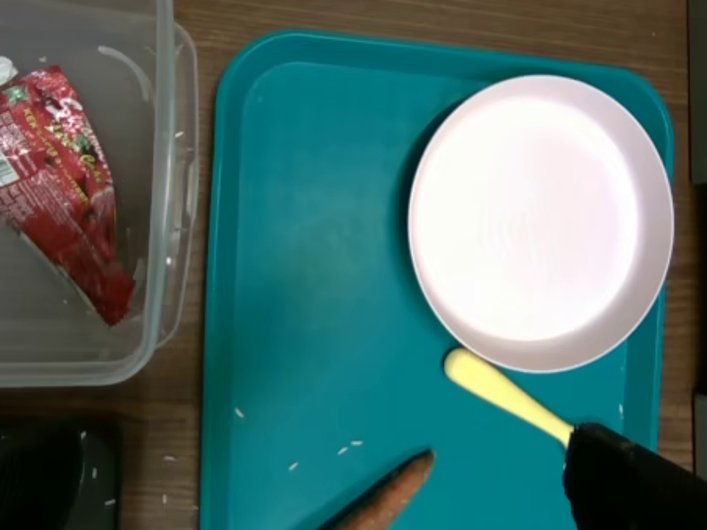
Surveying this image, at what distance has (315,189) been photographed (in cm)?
31.1

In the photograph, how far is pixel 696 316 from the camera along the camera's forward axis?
0.382 metres

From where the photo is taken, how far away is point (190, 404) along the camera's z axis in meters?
0.298

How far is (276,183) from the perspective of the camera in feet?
1.000

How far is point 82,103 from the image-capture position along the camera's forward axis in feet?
0.900

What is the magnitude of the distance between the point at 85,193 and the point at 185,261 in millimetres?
65

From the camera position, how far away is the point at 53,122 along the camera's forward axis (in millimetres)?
255

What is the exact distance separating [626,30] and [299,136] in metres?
0.246

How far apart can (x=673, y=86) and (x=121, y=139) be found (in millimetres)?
376

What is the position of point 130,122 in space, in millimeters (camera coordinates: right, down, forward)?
(-127, -81, 281)

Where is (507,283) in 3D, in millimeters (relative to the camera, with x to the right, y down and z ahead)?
(101, 12, 340)

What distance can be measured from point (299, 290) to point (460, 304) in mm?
104

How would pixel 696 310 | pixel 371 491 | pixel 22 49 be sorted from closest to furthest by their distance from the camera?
pixel 22 49
pixel 371 491
pixel 696 310

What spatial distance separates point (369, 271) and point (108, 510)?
0.207 meters

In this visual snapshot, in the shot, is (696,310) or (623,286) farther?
(696,310)

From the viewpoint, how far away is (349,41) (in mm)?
300

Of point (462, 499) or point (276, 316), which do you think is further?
point (462, 499)

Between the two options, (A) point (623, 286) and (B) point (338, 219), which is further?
(A) point (623, 286)

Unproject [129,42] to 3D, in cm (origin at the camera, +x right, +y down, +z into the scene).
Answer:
(-12.7, -12.5, 27.8)

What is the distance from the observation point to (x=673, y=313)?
0.378 m

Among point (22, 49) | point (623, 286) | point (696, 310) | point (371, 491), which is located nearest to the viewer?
point (22, 49)

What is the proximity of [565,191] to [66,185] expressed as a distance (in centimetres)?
30.8

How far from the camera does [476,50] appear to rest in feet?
1.056
